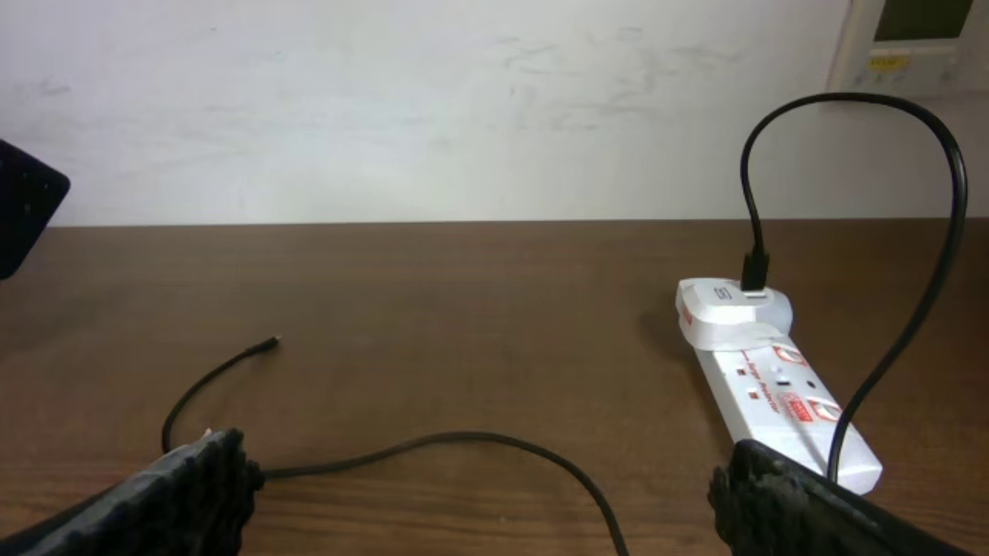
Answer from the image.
Q: How far is the black plug at x=754, y=277 from me, looking through this camera, in centimeters? Leave out the unit.
A: 34.9
